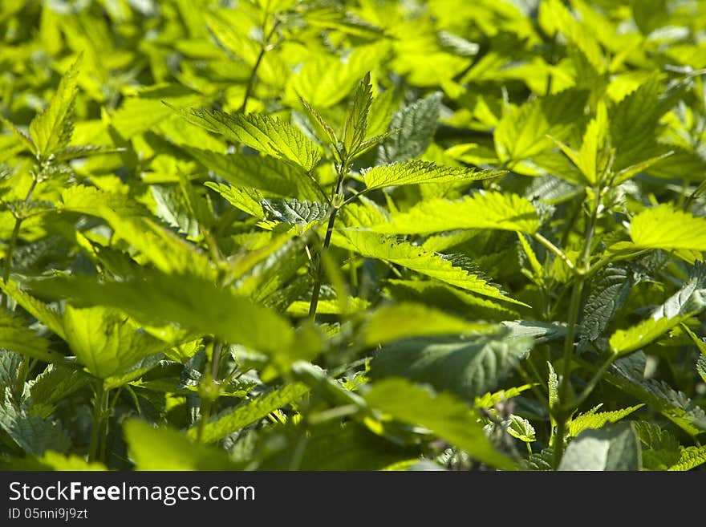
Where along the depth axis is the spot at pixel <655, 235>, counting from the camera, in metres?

I'd estimate 0.502 metres.

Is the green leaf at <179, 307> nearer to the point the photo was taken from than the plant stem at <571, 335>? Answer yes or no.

Yes

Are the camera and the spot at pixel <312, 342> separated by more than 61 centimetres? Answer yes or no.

No

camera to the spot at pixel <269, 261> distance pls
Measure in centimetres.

Looks like 46.0 centimetres.

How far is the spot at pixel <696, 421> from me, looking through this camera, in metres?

That's 0.534 metres.

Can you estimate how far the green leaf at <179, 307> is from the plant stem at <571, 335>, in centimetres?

17.2 centimetres

